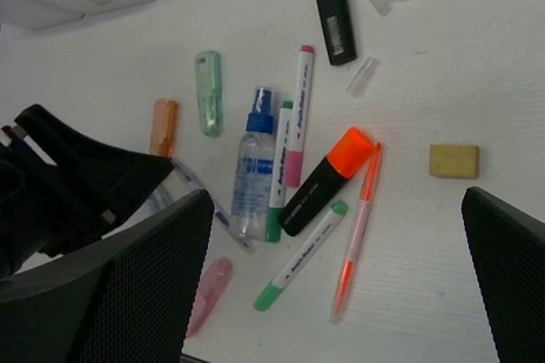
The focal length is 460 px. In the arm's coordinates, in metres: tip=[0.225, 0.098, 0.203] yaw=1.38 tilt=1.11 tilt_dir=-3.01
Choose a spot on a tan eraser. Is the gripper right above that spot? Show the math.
Tan eraser: at (453, 160)
Where the gripper would land: (492, 190)
Error right in the image ~ -0.022 m
Error up in the image ~ 0.021 m
Image right, in the arm's axes = (cos(yaw), sin(yaw)) = (cos(1.38), sin(1.38)) = (0.190, 0.982)
Image up, in the arm's axes = (-sin(yaw), cos(yaw)) = (-0.982, 0.190)
Move = error right * image right + error up * image up = -0.022 * (0.190, 0.982) + 0.021 * (-0.982, 0.190) = (-0.025, -0.018) m
Target = tip + move = (0.225, 0.098) + (-0.025, -0.018) = (0.200, 0.080) m
Length of the move = sqrt((-0.025)**2 + (-0.018)**2) = 0.031 m
Lined up (within 0.02 m)? 0.031 >= 0.02, so no
